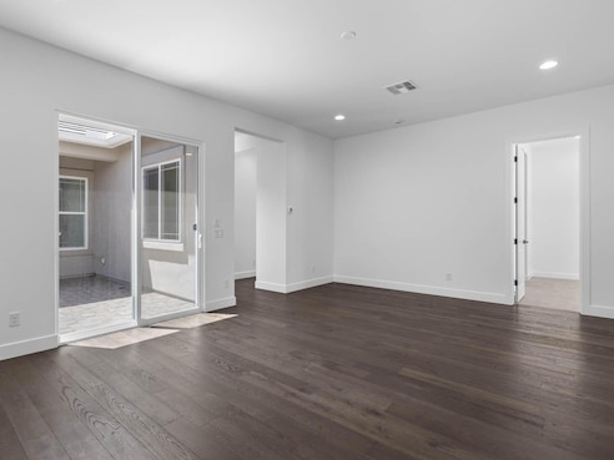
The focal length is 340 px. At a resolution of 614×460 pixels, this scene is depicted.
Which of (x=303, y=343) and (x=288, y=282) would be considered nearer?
(x=303, y=343)

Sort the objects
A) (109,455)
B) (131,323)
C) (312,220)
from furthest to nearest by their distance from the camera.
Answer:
(312,220)
(131,323)
(109,455)

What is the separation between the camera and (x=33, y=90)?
2.95 meters

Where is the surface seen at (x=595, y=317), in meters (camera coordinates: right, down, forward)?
(3.64, 1.11, 4.69)

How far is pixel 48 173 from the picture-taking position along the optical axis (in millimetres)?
3046

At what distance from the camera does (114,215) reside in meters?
4.05

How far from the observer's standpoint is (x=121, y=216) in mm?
3995

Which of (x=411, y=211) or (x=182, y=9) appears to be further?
(x=411, y=211)

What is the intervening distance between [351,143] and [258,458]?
603 cm

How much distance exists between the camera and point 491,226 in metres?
5.46

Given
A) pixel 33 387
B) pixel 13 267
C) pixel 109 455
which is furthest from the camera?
pixel 13 267

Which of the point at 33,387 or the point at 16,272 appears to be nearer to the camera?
the point at 33,387

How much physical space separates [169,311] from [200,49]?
3099 millimetres

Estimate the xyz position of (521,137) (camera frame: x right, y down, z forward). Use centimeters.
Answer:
(305, -133, 520)

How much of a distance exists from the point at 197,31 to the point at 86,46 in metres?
1.16

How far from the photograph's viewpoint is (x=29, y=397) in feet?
7.24

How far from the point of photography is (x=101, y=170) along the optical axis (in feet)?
13.3

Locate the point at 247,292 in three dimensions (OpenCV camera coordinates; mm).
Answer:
(-1087, 1116, 6012)

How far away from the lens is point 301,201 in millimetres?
6306

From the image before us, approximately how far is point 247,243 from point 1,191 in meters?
5.23

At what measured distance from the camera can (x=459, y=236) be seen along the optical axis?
5735 mm

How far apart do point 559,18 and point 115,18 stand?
12.2ft

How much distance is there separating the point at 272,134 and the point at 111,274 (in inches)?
129
